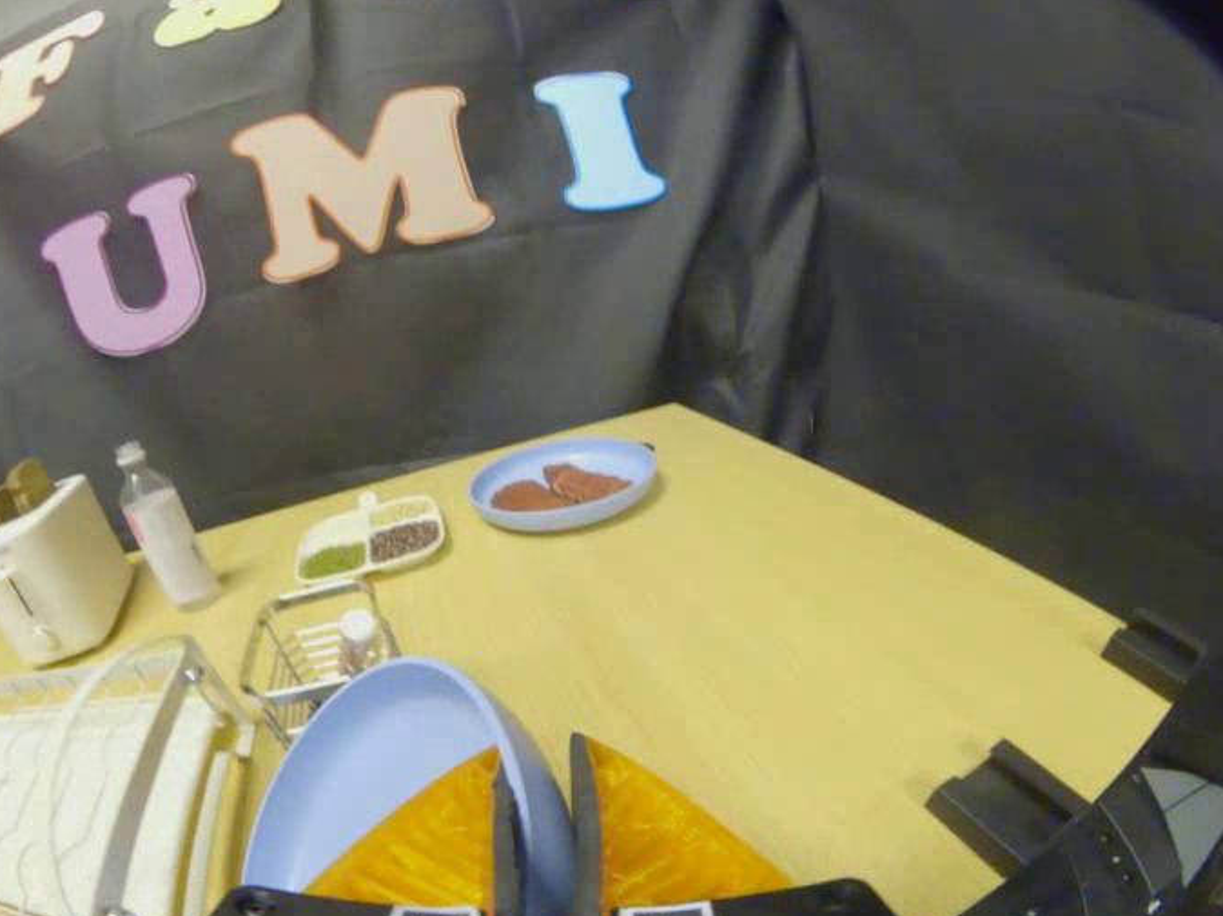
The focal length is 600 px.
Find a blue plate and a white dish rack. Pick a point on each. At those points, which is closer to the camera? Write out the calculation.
Blue plate: at (617, 458), depth ~ 65.4 cm
White dish rack: at (69, 730), depth ~ 32.4 cm
Depths: 32.4 < 65.4
Closer to the camera: white dish rack
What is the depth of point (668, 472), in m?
0.643
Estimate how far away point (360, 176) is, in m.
0.712
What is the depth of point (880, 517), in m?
0.487
